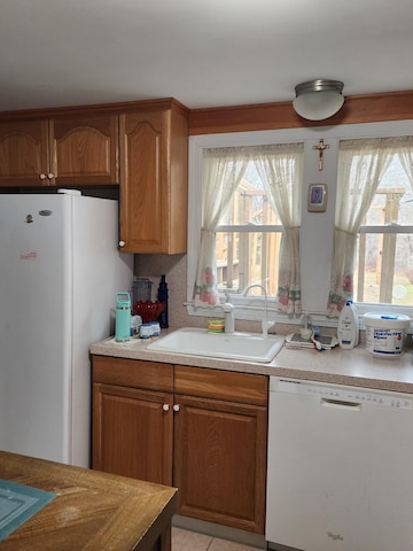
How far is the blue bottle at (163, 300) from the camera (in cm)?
290.4
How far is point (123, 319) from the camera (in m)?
2.53
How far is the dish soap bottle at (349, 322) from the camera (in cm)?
243.8
